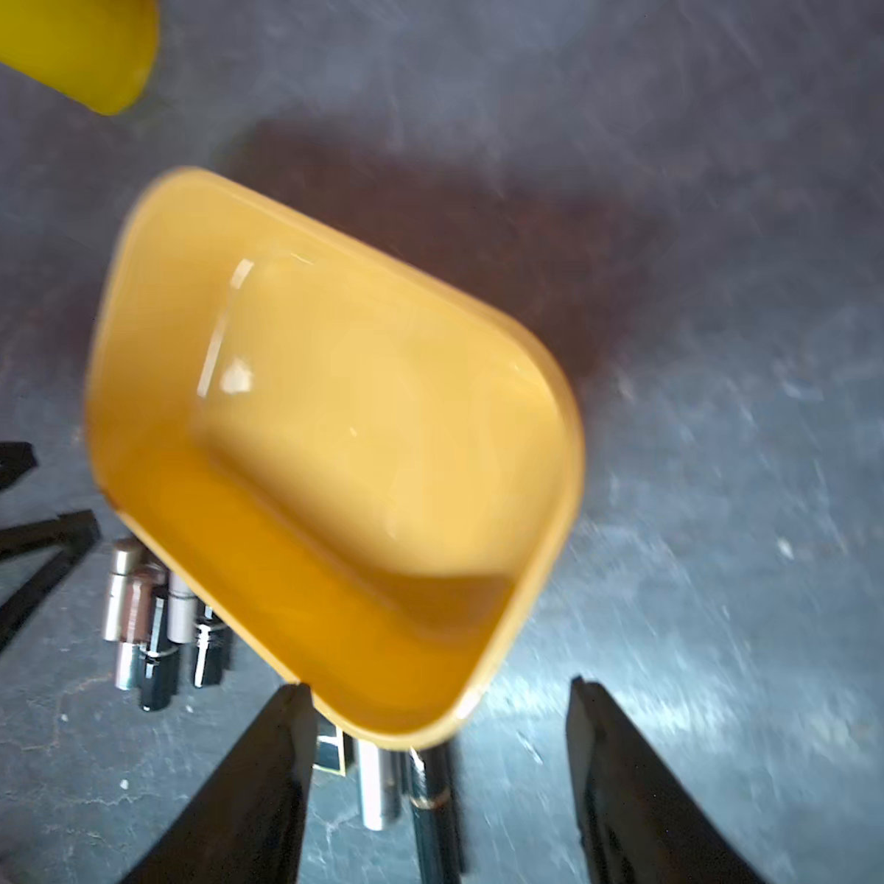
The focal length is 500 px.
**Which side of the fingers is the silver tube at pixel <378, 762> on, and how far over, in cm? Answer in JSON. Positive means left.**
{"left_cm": 3.0}

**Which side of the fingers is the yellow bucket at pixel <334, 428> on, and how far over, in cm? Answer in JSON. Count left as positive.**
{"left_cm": 5.7}

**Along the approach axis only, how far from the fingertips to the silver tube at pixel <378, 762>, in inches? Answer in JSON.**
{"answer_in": 3.6}

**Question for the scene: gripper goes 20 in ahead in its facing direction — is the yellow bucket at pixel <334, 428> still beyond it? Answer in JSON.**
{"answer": false}

